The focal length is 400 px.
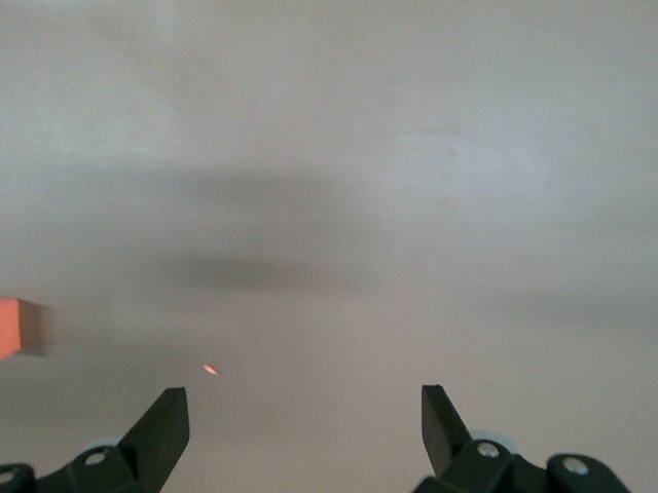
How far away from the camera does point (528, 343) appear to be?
42.3 centimetres

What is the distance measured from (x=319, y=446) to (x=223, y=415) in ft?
0.380

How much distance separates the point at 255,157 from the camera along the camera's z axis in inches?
15.89

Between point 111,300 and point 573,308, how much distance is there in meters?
0.498

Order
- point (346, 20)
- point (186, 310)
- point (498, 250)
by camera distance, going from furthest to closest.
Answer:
point (186, 310) → point (498, 250) → point (346, 20)

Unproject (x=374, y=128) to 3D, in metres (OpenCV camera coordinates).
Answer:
(0.043, -0.118, 0.392)

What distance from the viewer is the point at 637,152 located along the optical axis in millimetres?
383

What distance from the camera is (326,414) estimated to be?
0.450 m

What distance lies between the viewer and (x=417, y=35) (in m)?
0.375

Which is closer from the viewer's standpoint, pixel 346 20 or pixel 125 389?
pixel 346 20

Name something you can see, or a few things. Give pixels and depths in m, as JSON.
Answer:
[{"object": "orange block", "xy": [11, 327], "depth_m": 0.440}]

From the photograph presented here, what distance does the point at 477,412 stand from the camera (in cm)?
43.9

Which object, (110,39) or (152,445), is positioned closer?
(152,445)

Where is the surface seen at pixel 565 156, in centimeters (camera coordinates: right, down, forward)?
(23.0, -9.0, 38.7)

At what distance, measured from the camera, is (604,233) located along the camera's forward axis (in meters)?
0.398

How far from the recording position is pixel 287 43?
383 millimetres

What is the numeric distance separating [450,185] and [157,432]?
0.347 meters

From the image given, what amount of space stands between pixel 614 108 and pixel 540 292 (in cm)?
19.1
